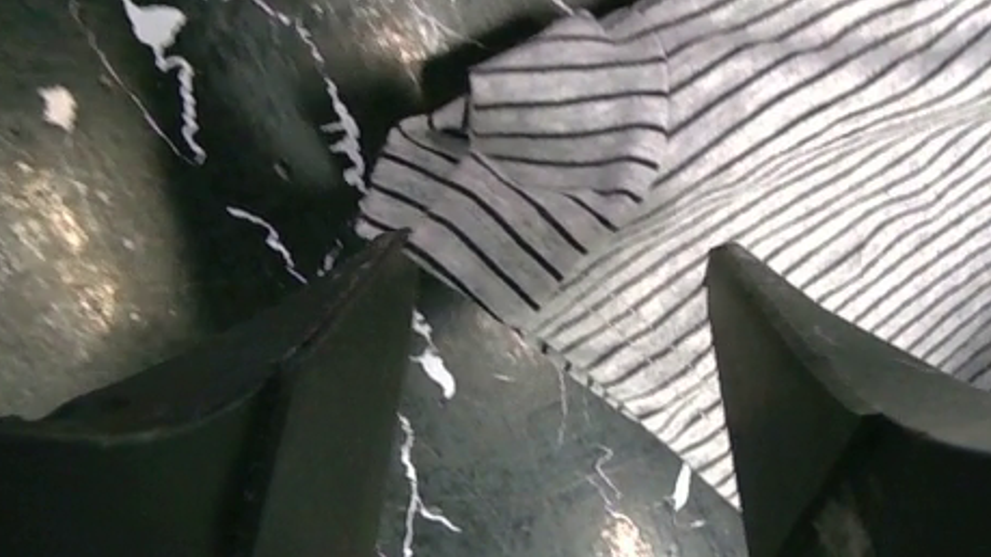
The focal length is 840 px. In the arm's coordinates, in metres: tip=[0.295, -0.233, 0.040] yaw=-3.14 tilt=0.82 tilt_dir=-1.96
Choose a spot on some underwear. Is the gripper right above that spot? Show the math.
Underwear: at (918, 39)
Where the gripper would land: (564, 263)
Error right in the image ≈ 0.080 m
Error up in the image ≈ 0.041 m
Image right, in the arm's axes = (cos(yaw), sin(yaw)) = (cos(-3.14), sin(-3.14)) = (-1.000, -0.002)
Image up, in the arm's axes = (-sin(yaw), cos(yaw)) = (0.002, -1.000)
Move = error right × image right + error up × image up = 0.080 × (-1.000, -0.002) + 0.041 × (0.002, -1.000) = (-0.080, -0.041) m
New position = tip + move = (0.295, -0.233) + (-0.080, -0.041) = (0.215, -0.274) m
Length of the move = √((-0.080)² + (-0.041)²) = 0.090 m
Lined up (within 0.02 m)? 0.090 ≥ 0.02, so no
